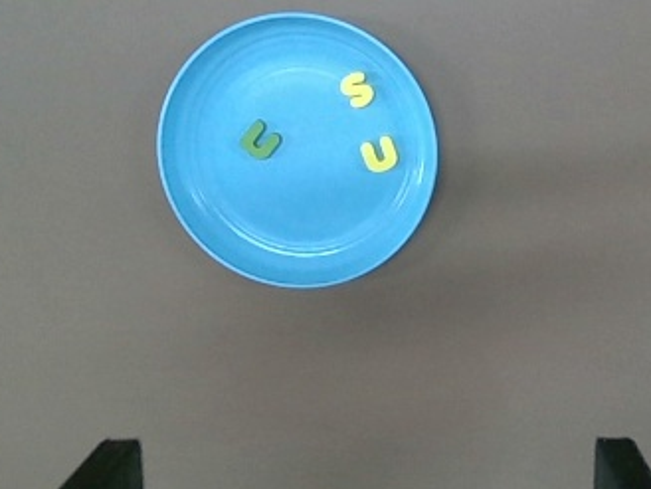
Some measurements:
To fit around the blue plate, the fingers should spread 0.196m.
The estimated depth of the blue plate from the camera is 0.562m.
